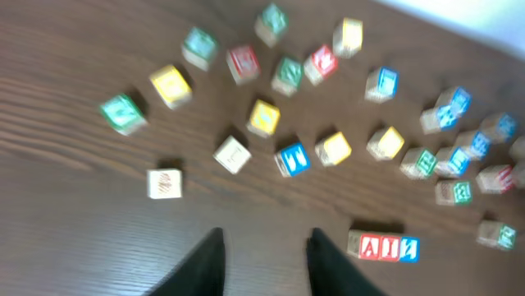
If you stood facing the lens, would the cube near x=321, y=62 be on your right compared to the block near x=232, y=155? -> No.
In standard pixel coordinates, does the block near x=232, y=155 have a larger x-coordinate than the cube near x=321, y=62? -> No.
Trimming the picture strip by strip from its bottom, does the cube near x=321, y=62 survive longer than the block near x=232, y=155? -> Yes.
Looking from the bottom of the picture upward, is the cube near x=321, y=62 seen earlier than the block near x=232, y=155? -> No.
